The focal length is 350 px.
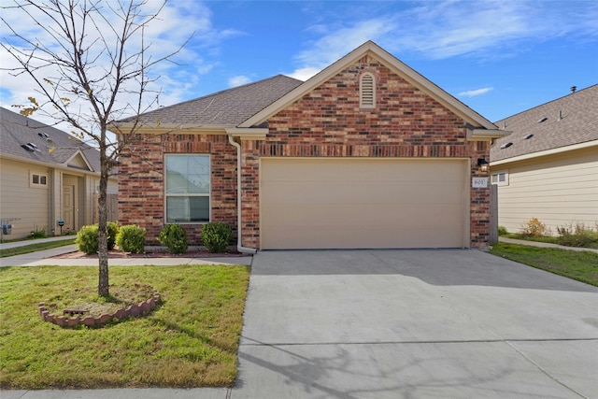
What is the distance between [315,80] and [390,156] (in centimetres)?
264

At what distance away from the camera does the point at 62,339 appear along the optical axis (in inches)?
137

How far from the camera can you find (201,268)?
6.62m

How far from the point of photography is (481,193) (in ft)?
29.2

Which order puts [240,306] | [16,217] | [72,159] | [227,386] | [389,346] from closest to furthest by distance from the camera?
[227,386] < [389,346] < [240,306] < [16,217] < [72,159]

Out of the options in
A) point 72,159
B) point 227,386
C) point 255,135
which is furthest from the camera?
point 72,159

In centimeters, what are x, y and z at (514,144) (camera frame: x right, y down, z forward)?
(881, -226, 1424)

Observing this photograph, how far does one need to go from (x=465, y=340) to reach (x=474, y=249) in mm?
5921

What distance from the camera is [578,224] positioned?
35.7ft

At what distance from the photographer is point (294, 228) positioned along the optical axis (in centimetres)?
889

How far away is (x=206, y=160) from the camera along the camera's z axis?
9.23m

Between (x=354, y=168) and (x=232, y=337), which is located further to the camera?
(x=354, y=168)

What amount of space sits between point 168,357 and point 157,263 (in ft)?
14.4

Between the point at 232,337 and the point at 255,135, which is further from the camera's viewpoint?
the point at 255,135

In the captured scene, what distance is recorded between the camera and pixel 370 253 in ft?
27.7

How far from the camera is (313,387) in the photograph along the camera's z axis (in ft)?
9.13

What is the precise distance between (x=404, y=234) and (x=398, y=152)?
211cm

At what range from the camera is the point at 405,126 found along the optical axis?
8766 millimetres

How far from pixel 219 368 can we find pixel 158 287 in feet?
9.02

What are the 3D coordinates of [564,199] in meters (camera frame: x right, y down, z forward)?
(8.87, 0.00, 11.61)

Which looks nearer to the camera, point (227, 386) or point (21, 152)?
point (227, 386)

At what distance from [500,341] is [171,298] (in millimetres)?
4010

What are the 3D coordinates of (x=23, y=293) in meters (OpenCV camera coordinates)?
(-3.89, 1.33, 4.92)
